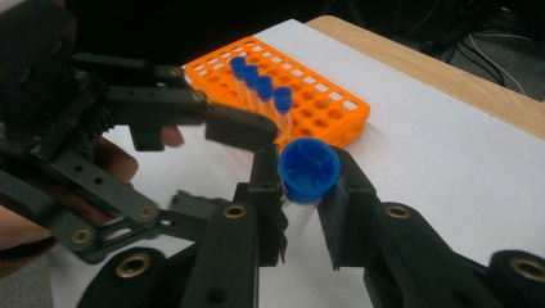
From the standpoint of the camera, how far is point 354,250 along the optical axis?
8.0 cm

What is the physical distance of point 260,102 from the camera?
0.842ft

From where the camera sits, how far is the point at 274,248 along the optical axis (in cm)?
7.9

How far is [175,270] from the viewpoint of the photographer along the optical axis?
62 millimetres

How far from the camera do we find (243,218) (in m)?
0.067

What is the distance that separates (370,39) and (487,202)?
37.0 centimetres

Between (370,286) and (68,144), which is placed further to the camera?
(68,144)

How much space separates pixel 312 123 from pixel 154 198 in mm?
194

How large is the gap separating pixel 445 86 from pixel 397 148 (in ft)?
0.574

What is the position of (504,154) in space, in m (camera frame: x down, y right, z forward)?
(0.000, 0.256, 0.304)

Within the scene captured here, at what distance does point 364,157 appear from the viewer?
1.055 feet

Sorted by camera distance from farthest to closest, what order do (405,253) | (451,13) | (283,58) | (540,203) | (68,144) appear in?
(451,13) → (283,58) → (540,203) → (68,144) → (405,253)

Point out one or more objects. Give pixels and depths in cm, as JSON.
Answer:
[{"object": "blue cap", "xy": [309, 168], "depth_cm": 9.0}]

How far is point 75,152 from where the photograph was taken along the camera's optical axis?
0.125m

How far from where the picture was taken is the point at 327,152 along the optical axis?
0.084m

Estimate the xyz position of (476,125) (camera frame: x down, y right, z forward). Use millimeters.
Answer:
(-36, 249, 336)

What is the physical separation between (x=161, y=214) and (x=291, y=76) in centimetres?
27.8

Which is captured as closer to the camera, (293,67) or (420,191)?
(420,191)
